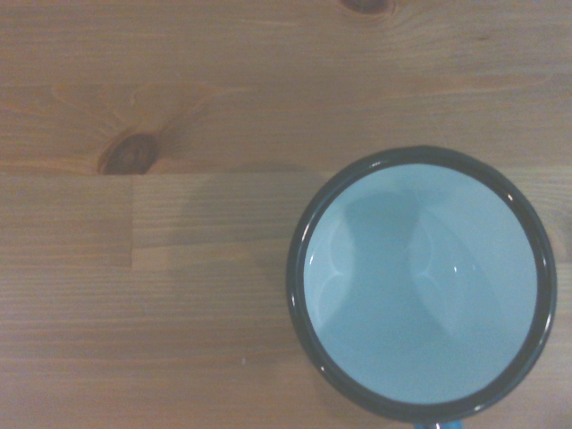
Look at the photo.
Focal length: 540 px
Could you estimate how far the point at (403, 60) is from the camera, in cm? That's 27.6 centimetres.
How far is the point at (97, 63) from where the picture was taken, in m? 0.277 metres from the camera.
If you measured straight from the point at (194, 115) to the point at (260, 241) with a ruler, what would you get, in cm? That's roughly 7.2 centimetres.
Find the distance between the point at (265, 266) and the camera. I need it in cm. Estimated at 26.3 centimetres.
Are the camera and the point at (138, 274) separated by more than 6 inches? yes
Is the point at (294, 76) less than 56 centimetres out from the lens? yes
